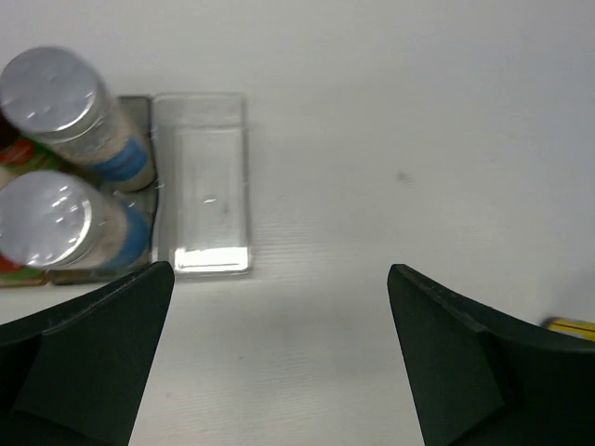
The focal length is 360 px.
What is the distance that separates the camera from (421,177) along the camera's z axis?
390mm

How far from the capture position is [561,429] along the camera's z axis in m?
0.058

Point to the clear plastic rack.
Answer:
(199, 186)

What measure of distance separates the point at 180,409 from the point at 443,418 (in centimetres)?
30.6

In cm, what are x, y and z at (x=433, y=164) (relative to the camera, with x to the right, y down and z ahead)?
(15.2, -7.0, 39.3)

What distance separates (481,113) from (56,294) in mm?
482

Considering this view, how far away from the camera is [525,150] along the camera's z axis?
405mm

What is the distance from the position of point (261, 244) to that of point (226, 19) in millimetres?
253

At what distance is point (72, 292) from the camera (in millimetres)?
343

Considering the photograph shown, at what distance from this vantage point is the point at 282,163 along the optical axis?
379 mm

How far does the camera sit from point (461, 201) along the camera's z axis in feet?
1.280

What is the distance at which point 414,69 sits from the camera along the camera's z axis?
407 millimetres

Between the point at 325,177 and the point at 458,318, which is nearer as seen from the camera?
the point at 458,318

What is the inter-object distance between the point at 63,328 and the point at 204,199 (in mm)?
292

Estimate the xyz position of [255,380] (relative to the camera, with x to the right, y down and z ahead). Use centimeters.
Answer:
(-3.7, 14.5, 34.7)

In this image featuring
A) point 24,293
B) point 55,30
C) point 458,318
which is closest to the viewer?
point 458,318

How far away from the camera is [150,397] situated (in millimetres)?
336

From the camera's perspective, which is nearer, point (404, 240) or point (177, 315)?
point (177, 315)
